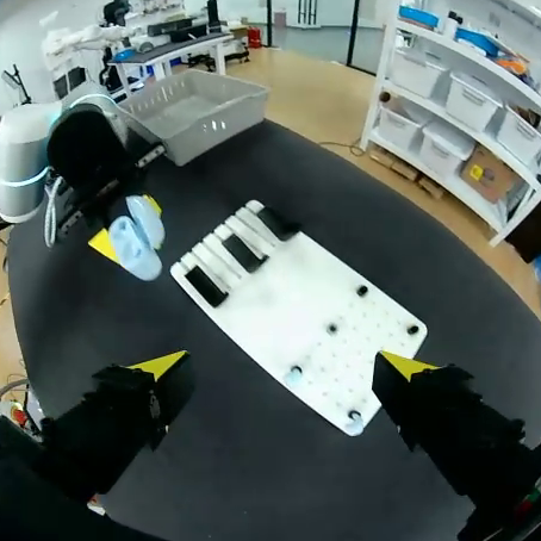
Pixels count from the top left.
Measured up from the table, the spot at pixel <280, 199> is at 0.0 cm.
